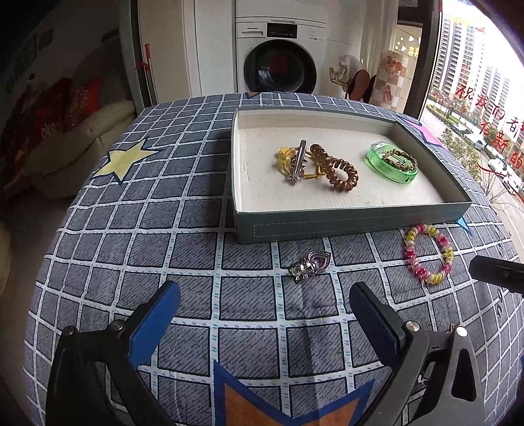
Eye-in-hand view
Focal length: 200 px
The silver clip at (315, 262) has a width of 0.6 in.
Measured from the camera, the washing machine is 35.8 in away.
